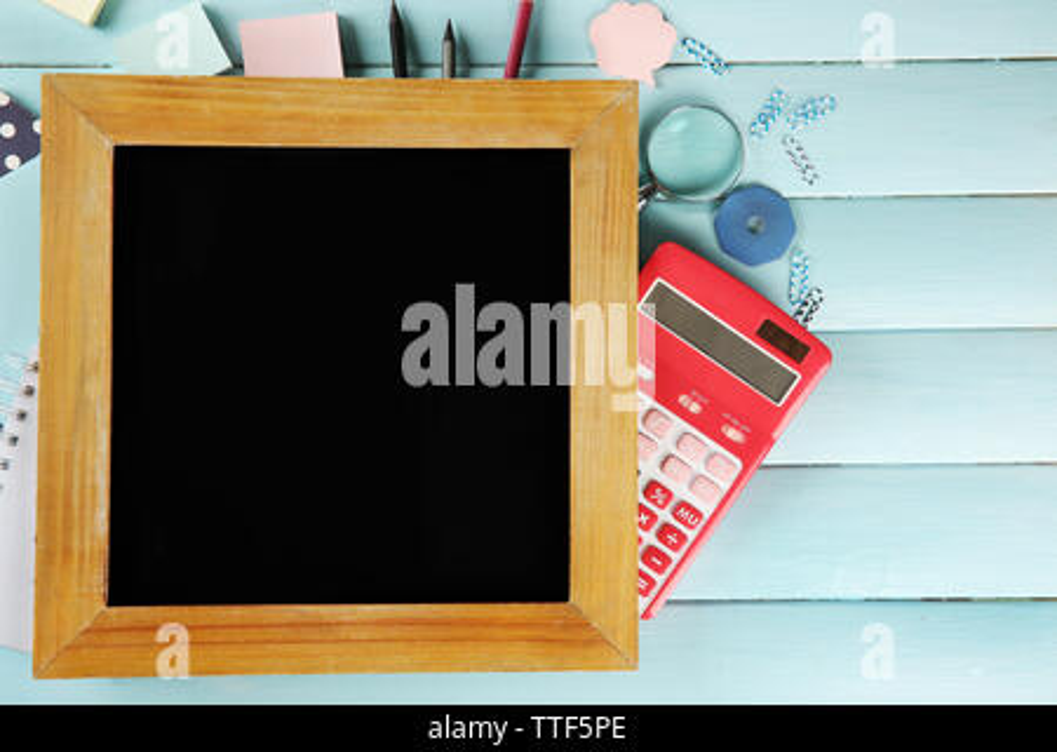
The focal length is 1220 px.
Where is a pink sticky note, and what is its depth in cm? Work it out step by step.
Position in the image: (292, 48)
Edge pixels: (243, 45), (339, 48)
Span in the image = √((339 - 243)² + (48 - 45)²) = 96 px
Real span ≈ 6.3 cm
Distance from the camera = focal length × real span / span in the image = 1220 × 6.3 / 96 = 80.1 cm
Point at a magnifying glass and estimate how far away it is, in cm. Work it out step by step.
Position in the image: (691, 156)
Edge pixels: (640, 196), (736, 125)
Span in the image = √((736 - 640)² + (196 - 125)²) = 119 px
Real span ≈ 7.9 cm
Distance from the camera = focal length × real span / span in the image = 1220 × 7.9 / 119 = 81.0 cm
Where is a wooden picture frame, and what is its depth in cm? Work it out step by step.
Position in the image: (90, 377)
Edge pixels: (287, 81), (358, 668)
Span in the image = √((358 - 287)² + (668 - 81)²) = 591 px
Real span ≈ 31.7 cm
Distance from the camera = focal length × real span / span in the image = 1220 × 31.7 / 591 = 65.4 cm
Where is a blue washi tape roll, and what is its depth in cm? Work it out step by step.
Position in the image: (755, 224)
Edge pixels: (717, 229), (795, 222)
Span in the image = √((795 - 717)² + (229 - 222)²) = 78 px
Real span ≈ 5.1 cm
Distance from the camera = focal length × real span / span in the image = 1220 × 5.1 / 78 = 79.8 cm
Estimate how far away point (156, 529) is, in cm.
65.5
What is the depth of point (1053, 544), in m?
0.82
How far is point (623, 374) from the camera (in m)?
0.66
